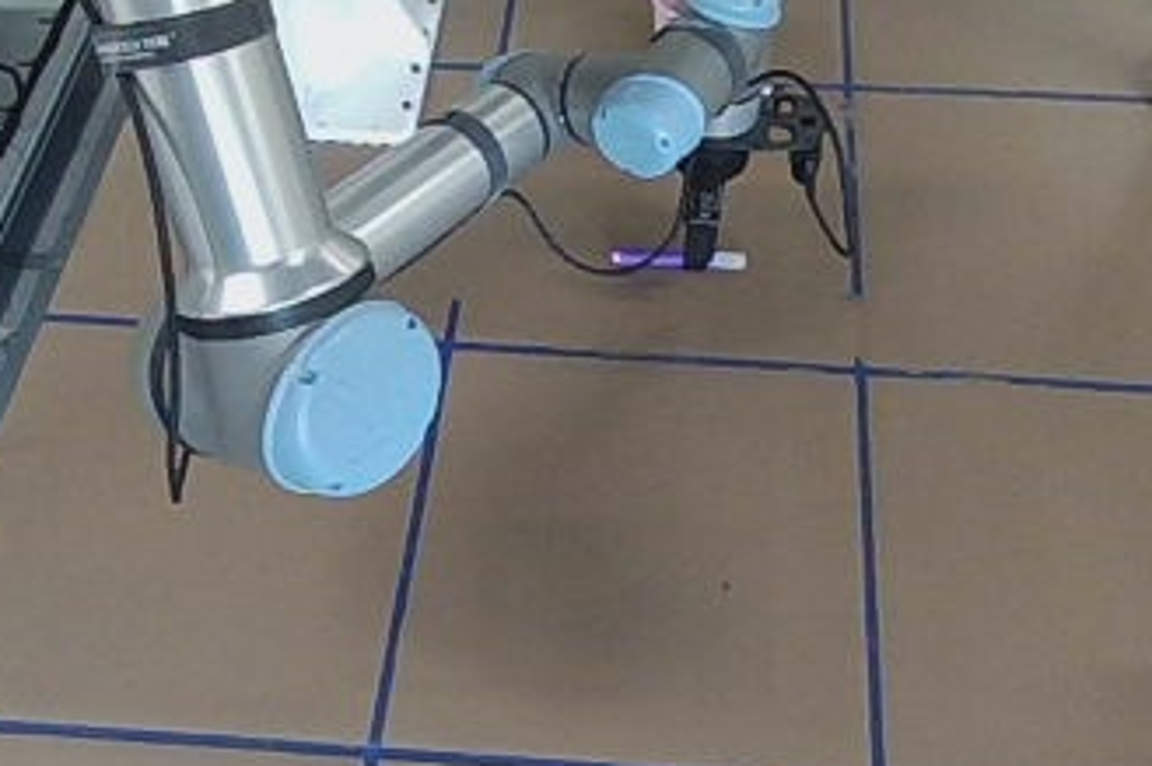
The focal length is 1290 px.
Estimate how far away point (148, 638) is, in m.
1.08
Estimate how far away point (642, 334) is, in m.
1.27
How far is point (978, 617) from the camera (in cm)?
109.0
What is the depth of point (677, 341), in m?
1.26
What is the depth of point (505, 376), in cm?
123.2
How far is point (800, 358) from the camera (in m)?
1.25
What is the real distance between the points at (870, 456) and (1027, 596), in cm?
18.4
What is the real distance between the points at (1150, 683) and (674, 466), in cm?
43.8
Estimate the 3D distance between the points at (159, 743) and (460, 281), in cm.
51.9
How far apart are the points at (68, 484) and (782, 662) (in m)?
0.65
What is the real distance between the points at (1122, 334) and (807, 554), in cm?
41.0
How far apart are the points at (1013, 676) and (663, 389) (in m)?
0.40
